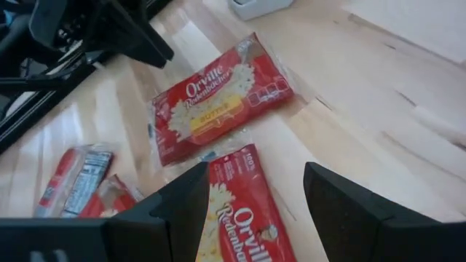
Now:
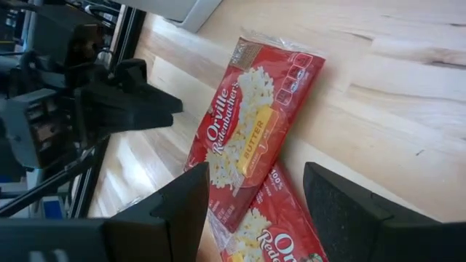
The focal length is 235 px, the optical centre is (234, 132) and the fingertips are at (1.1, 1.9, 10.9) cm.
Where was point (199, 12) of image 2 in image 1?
[262, 4]
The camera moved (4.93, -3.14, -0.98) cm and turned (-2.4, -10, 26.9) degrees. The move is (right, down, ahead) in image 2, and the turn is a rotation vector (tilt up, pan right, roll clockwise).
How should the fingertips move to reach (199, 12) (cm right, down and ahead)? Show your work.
Match in image 1: (262, 4)
Lens distortion: small
Without the rotation = (262, 4) rotated by (2.4, 10, -26.9) degrees = (238, -19)
Parallax in x = 238 − 199 = 39 px
Pixels from centre = 238 − 234 = 4 px
Depth = (focal length × move right − pixels from centre × move ahead) ÷ parallax = (235 × 4.93 − 4 × (-0.98)) ÷ 39 = (1158.55 − (-3.92)) ÷ 39 = 1162.47 ÷ 39 = 29.8 cm
Right of the camera ≈ -4.5 cm
Down from the camera ≈ -15.4 cm
Offset = (right, down, depth) − fingertips = (-4.5, -15.4, 29.8) − (1.1, 1.9, 10.9) = (-5.6, -17.3, 18.9) cm
If I closed now, would that point be between the fingertips? no
